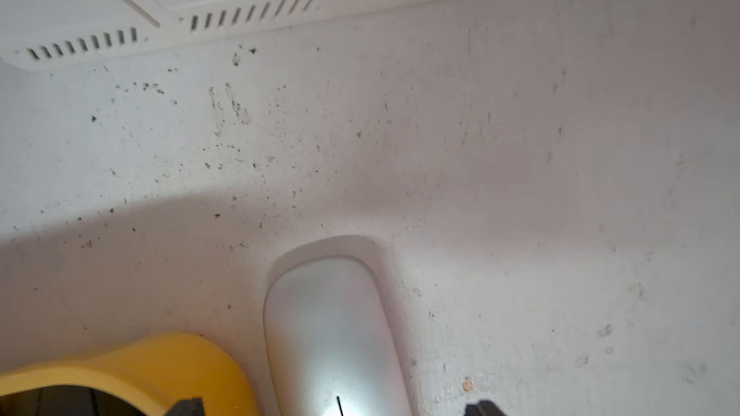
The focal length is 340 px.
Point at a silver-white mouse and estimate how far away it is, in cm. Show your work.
Position in the image: (338, 381)
Edge pixels: (278, 405), (400, 371)
Span in pixels = √((400 - 278)² + (405 - 371)²) = 127 px
Actual span ≈ 5.6 cm
Distance from the camera = focal length × actual span / span in pixels = 340 × 5.6 / 127 = 15.0 cm
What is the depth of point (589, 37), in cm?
14.8
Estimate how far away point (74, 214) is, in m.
0.179
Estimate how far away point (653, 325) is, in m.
0.152
